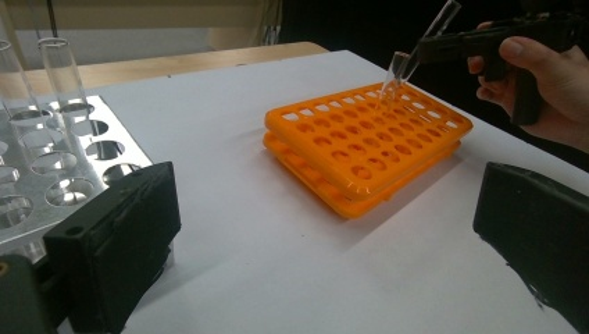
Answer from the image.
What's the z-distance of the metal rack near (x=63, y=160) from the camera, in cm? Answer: 15.3 centimeters.
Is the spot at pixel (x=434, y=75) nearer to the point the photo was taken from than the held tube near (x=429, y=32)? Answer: No.
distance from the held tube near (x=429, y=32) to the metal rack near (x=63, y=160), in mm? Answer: 352 millimeters.
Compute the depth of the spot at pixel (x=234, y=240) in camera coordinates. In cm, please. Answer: 22.7 centimeters.
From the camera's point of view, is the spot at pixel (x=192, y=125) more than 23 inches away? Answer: No.
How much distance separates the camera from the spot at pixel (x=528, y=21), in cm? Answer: 29.0 centimeters.
